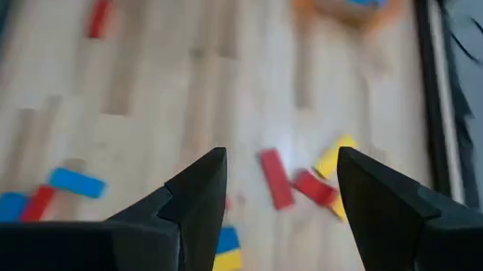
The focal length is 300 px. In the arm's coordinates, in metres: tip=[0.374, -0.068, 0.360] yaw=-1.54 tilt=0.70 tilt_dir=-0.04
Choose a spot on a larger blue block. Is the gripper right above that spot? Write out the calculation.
Larger blue block: at (227, 237)
Spot straight below the gripper: (244, 202)
Offset right in the image ≈ -0.024 m
Offset up in the image ≈ -0.046 m
Image right, in the arm's axes = (cos(yaw), sin(yaw)) = (cos(-1.54), sin(-1.54)) = (0.031, -1.000)
Image up, in the arm's axes = (-sin(yaw), cos(yaw)) = (1.000, 0.031)
Move = offset right × image right + offset up × image up = -0.024 × (0.031, -1.000) + (-0.046) × (1.000, 0.031) = (-0.047, 0.023) m
New position = tip + move = (0.374, -0.068) + (-0.047, 0.023) = (0.327, -0.045) m
Length of the move = √((-0.047)² + 0.023²) = 0.052 m
Lined up (within 0.02 m)? 0.052 ≥ 0.02, so no
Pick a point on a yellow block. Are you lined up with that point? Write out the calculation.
Yellow block: at (325, 168)
Spot straight below the gripper: (244, 202)
Offset right in the image ≈ 0.121 m
Offset up in the image ≈ 0.050 m
Image right, in the arm's axes = (cos(yaw), sin(yaw)) = (cos(-1.54), sin(-1.54)) = (0.031, -1.000)
Image up, in the arm's axes = (-sin(yaw), cos(yaw)) = (1.000, 0.031)
Move = offset right × image right + offset up × image up = 0.121 × (0.031, -1.000) + 0.050 × (1.000, 0.031) = (0.054, -0.119) m
New position = tip + move = (0.374, -0.068) + (0.054, -0.119) = (0.428, -0.187) m
Length of the move = √(0.054² + (-0.119)²) = 0.131 m
Lined up (within 0.02 m)? 0.131 ≥ 0.02, so no
